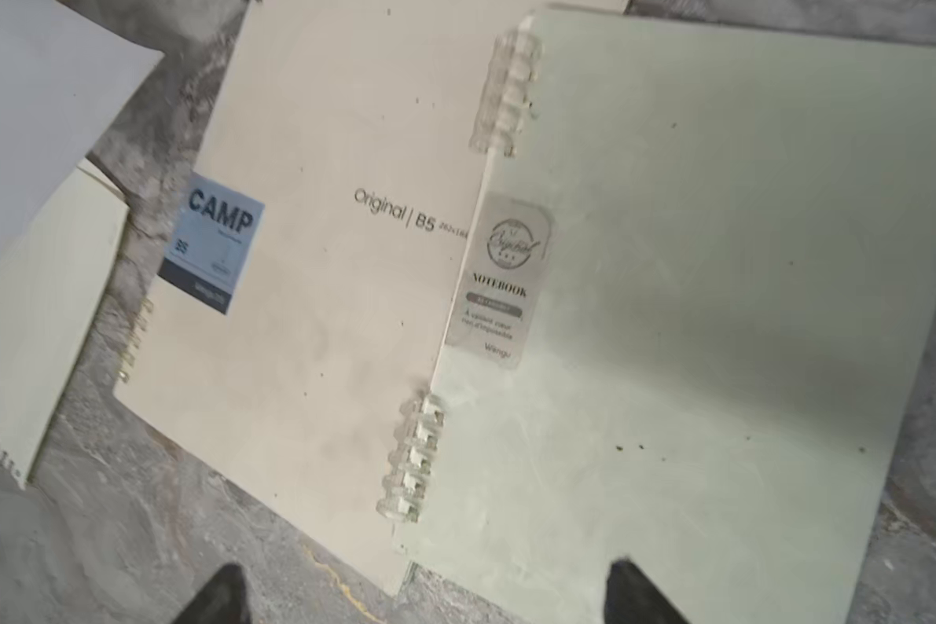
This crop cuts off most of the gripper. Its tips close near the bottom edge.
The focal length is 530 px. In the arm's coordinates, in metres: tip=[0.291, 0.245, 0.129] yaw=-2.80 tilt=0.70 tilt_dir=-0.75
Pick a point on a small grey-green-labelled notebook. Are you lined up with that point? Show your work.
Small grey-green-labelled notebook: at (720, 284)
Where the gripper would land, going straight down: (545, 478)
Offset right in the image ≈ 0.064 m
Offset up in the image ≈ 0.069 m
Image right, in the arm's axes = (cos(yaw), sin(yaw)) = (cos(-2.80), sin(-2.80)) = (-0.942, -0.335)
Image up, in the arm's axes = (-sin(yaw), cos(yaw)) = (0.335, -0.942)
Move = offset right * image right + offset up * image up = 0.064 * (-0.942, -0.335) + 0.069 * (0.335, -0.942) = (-0.037, -0.086) m
Goal = tip + move = (0.291, 0.245) + (-0.037, -0.086) = (0.254, 0.159) m
Length of the move = sqrt((-0.037)^2 + (-0.086)^2) = 0.094 m
Lined up (within 0.02 m)? 0.094 >= 0.02, so no
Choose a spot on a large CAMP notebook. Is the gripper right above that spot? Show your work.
Large CAMP notebook: at (352, 158)
Where the gripper would land, going straight down: (545, 478)
Offset right in the image ≈ -0.089 m
Offset up in the image ≈ 0.132 m
Image right, in the arm's axes = (cos(yaw), sin(yaw)) = (cos(-2.80), sin(-2.80)) = (-0.942, -0.335)
Image up, in the arm's axes = (-sin(yaw), cos(yaw)) = (0.335, -0.942)
Move = offset right * image right + offset up * image up = -0.089 * (-0.942, -0.335) + 0.132 * (0.335, -0.942) = (0.128, -0.095) m
Goal = tip + move = (0.291, 0.245) + (0.128, -0.095) = (0.419, 0.150) m
Length of the move = sqrt(0.128^2 + (-0.095)^2) = 0.159 m
Lined up (within 0.02 m)? 0.159 >= 0.02, so no
